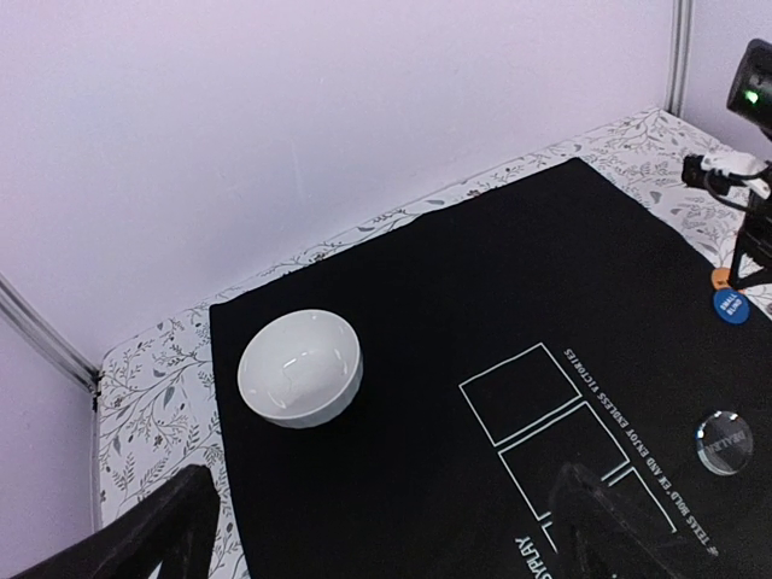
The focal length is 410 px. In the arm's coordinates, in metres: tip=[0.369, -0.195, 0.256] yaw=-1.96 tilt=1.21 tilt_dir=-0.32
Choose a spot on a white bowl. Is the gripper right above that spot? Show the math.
White bowl: at (302, 364)
Spot straight below the gripper: (442, 564)
Gap right in the picture ≈ -0.125 m
Gap up in the picture ≈ 0.192 m
Picture right, in the arm's axes = (cos(yaw), sin(yaw)) = (cos(-1.96), sin(-1.96)) = (-0.379, -0.925)
Picture up, in the arm's axes = (-sin(yaw), cos(yaw)) = (0.925, -0.379)
Move = gap right × picture right + gap up × picture up = -0.125 × (-0.379, -0.925) + 0.192 × (0.925, -0.379) = (0.225, 0.043) m
Goal = tip + move = (0.369, -0.195) + (0.225, 0.043) = (0.594, -0.152) m
Distance to move = √(0.225² + 0.043²) = 0.229 m
Lined up (within 0.02 m)? 0.229 ≥ 0.02, so no
